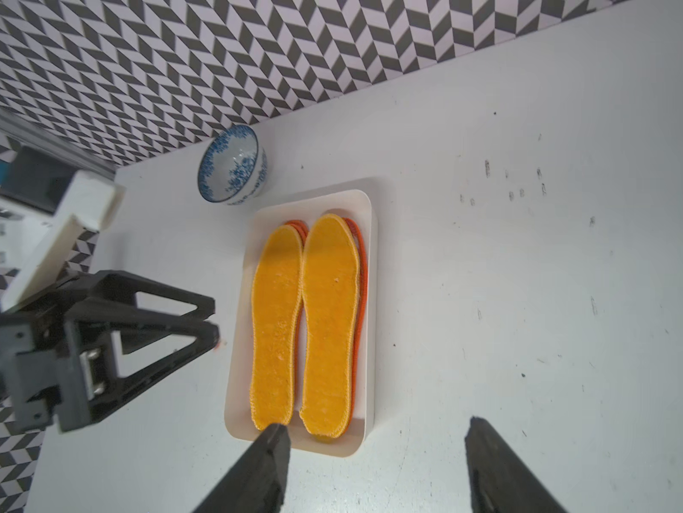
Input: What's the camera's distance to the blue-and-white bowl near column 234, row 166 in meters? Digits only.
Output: 0.481
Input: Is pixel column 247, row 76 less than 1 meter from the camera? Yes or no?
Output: Yes
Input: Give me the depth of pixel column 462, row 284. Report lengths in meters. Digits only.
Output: 0.297
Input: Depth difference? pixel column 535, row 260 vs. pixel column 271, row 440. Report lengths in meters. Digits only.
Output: 0.183
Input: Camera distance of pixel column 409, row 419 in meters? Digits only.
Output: 0.283
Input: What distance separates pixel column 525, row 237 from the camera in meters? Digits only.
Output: 0.283
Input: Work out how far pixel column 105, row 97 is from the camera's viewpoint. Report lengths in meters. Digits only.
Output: 0.523
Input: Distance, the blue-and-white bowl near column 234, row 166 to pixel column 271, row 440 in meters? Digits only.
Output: 0.459
